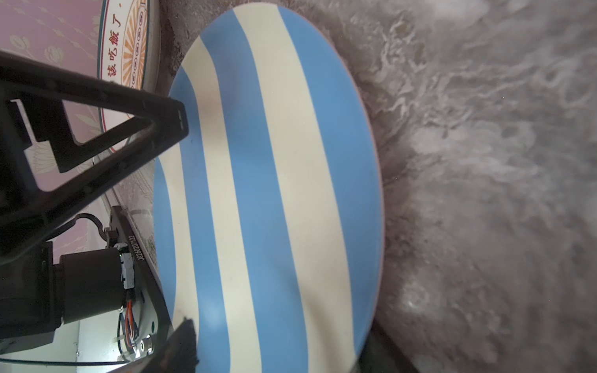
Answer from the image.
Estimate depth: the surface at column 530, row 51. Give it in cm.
7.0cm
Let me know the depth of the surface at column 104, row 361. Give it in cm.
39.0cm
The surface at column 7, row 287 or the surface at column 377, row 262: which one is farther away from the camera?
the surface at column 7, row 287
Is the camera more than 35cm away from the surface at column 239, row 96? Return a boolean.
false
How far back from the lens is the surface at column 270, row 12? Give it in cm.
11.8cm
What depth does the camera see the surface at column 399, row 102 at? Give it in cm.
9.2cm
